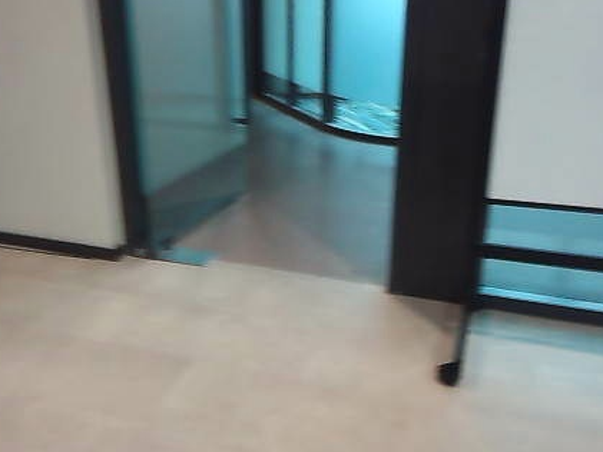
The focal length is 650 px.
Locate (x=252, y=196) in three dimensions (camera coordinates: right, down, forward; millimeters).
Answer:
(-248, -149, 3306)

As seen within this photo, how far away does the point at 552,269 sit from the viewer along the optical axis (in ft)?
6.92

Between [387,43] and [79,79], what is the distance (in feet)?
7.86

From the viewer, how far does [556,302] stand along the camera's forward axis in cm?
209.9

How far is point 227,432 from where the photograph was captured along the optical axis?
154.7 centimetres

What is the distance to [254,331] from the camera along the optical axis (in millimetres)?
2018

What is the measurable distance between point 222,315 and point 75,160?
34.13 inches

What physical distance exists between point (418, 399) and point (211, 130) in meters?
1.75

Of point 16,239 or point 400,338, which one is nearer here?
point 400,338

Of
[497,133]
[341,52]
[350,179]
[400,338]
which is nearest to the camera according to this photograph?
[497,133]

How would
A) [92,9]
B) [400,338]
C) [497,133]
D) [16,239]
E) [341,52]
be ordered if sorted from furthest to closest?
1. [341,52]
2. [16,239]
3. [92,9]
4. [400,338]
5. [497,133]

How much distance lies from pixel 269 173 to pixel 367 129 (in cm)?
73.5

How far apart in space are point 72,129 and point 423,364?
1506 mm

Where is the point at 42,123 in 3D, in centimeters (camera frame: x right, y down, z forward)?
(-96.5, -38.1, 242.1)

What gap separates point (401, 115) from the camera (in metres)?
2.06

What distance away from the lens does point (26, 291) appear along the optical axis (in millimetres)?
2271

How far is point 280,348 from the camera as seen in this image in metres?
1.92

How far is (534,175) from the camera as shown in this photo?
174.6cm

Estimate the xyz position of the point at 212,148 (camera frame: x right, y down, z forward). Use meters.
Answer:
(-0.415, -0.364, 3.038)

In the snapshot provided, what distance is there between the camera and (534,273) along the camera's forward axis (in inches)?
84.04

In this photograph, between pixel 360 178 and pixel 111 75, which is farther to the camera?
pixel 360 178

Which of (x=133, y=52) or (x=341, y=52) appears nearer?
(x=133, y=52)

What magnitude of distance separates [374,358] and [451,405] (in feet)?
0.92
